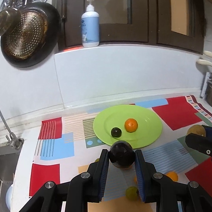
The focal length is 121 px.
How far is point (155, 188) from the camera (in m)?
0.07
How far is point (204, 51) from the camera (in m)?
0.39
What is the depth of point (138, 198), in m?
0.21
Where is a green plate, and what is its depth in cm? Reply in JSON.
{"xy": [148, 114], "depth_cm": 42.0}
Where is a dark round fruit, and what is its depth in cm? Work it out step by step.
Pixel: (121, 154)
Edge pixels: (112, 164), (130, 145)
Apparent size = √((130 − 112)² + (164 − 145)²) = 26 px
Real size ≈ 2.4 cm
Depth = focal length × real size / apparent size = 121 × 2.4 / 26 = 11.2 cm
